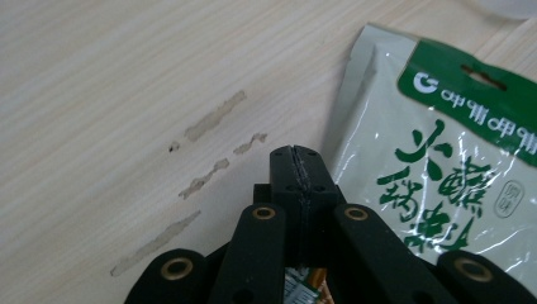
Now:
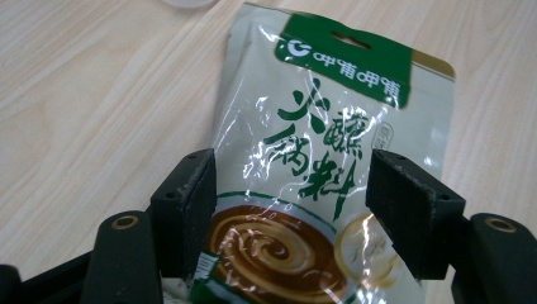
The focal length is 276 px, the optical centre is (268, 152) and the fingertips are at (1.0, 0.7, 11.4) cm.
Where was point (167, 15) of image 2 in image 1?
[476, 22]
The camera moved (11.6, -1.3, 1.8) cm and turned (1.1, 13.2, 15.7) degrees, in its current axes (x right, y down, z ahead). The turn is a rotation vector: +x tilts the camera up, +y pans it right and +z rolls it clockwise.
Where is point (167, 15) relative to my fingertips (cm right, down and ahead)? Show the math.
In image 1: (476, 22)
Lens distortion: small
Without the rotation = (476, 22) rotated by (-1.1, -13.2, -15.7) degrees = (354, 6)
Shift in x = 354 − 167 = 187 px
Pixels from centre = 354 − 268 = 86 px
Depth = (focal length × move right − pixels from centre × move ahead) ÷ shift = (276 × 11.6 − 86 × 1.8) ÷ 187 = (3201.6 − 154.8) ÷ 187 = 3046.8 ÷ 187 = 16.3 cm
Right of the camera = (x − centre x) × depth ÷ focal length = (167 − 268) × 16.3 ÷ 276 = -6.0 cm
Down from the camera = (y − centre y) × depth ÷ focal length = (15 − 152) × 16.3 ÷ 276 = -8.1 cm
Offset = (right, down, depth) − fingertips = (-6.0, -8.1, 16.3) − (1.0, 0.7, 11.4) = (-7.0, -8.8, 4.9) cm
Would the fingertips close on that exact spot? no
